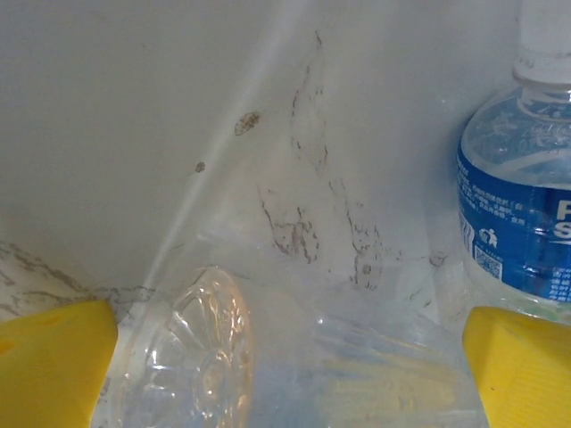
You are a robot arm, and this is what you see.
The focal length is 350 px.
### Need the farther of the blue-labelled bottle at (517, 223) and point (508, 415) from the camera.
The blue-labelled bottle at (517, 223)

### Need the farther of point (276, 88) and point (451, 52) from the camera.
Point (451, 52)

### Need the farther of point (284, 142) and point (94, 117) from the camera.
Point (284, 142)

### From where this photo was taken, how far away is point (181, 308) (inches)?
4.0 in

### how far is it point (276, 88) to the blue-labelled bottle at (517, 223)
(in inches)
3.1 in

